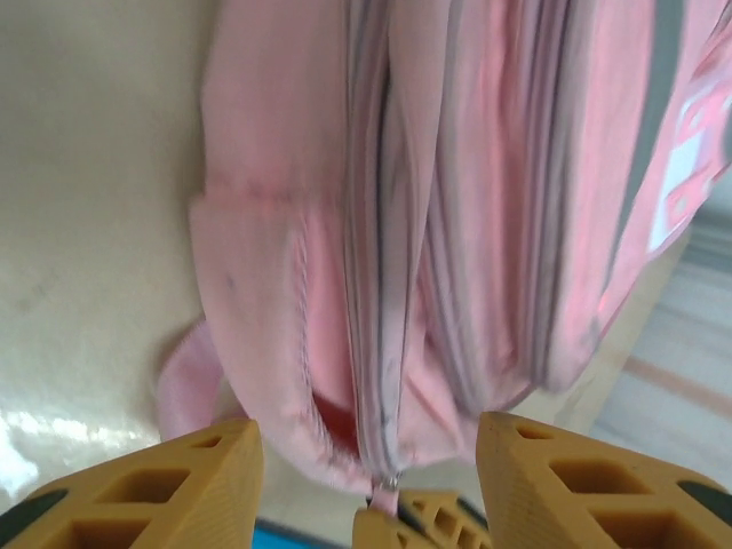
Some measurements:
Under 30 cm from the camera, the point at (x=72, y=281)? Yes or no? Yes
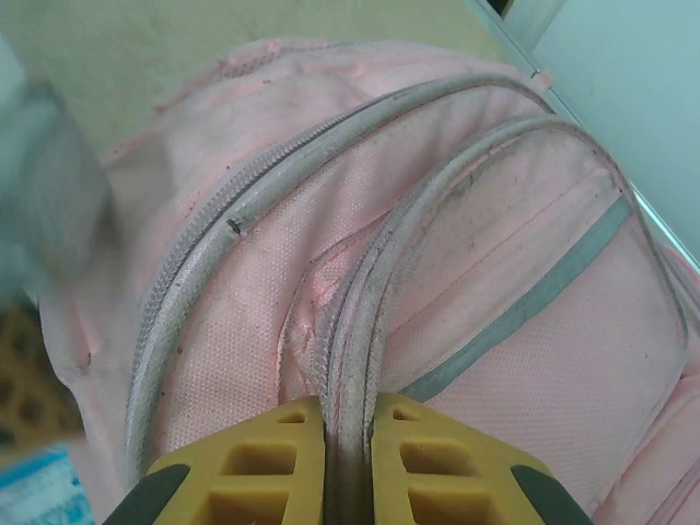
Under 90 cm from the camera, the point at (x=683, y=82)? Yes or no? Yes
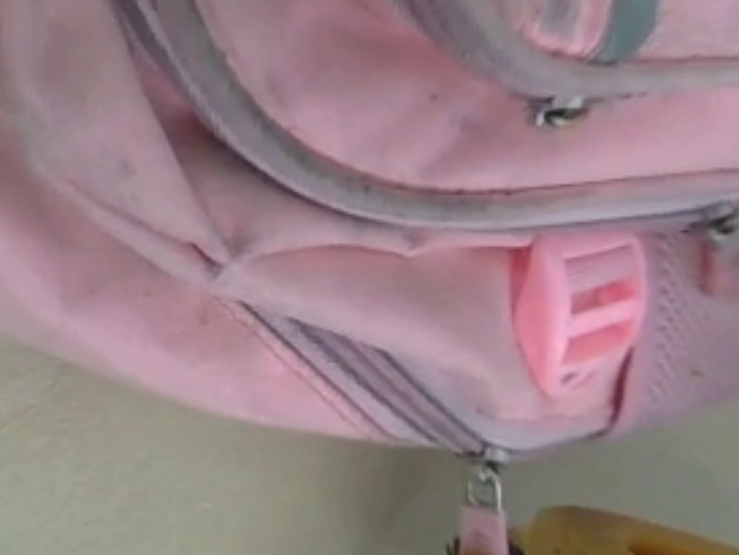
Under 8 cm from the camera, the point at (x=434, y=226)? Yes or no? No
